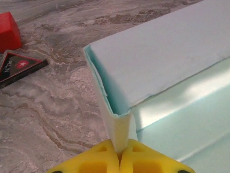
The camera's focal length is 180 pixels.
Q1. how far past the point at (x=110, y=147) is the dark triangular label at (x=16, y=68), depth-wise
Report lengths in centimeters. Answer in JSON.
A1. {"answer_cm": 14.0}

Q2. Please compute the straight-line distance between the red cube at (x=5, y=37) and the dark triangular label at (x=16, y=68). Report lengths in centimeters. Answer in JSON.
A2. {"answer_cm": 5.6}

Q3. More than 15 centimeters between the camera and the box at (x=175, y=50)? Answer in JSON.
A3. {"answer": false}

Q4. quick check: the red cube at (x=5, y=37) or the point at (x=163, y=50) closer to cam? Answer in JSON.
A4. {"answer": "point at (x=163, y=50)"}

